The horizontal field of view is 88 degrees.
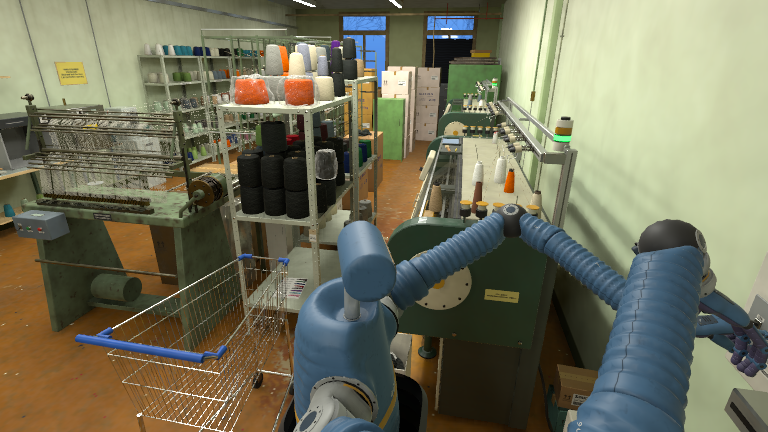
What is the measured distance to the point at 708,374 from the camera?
1.40 meters

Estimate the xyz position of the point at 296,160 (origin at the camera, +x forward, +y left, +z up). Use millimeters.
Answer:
(2531, 555, 352)

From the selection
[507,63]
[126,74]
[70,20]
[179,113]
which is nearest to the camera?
[179,113]

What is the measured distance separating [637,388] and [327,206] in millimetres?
2473

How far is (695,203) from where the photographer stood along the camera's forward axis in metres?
1.56

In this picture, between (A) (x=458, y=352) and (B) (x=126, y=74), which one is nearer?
(A) (x=458, y=352)

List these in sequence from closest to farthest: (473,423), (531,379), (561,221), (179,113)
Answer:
(561,221), (531,379), (473,423), (179,113)

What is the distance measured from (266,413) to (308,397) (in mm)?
1758

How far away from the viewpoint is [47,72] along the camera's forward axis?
518.8 centimetres

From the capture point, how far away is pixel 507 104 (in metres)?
4.00

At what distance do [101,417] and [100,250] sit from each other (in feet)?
5.05

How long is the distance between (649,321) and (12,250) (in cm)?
581.3

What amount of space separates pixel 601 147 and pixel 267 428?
2701 mm

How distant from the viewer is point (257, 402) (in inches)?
96.66

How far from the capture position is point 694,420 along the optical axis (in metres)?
1.46

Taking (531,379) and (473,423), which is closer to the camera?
(531,379)

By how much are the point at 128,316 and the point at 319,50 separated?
8.917 feet

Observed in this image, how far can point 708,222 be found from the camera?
4.818 feet

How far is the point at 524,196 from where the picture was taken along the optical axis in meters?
2.30

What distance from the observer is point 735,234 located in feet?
4.34

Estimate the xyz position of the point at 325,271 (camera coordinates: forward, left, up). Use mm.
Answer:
(3405, 499, -474)

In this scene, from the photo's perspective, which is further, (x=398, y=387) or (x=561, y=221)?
(x=561, y=221)

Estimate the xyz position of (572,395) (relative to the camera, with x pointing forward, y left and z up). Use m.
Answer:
(2.189, -1.035, -0.985)
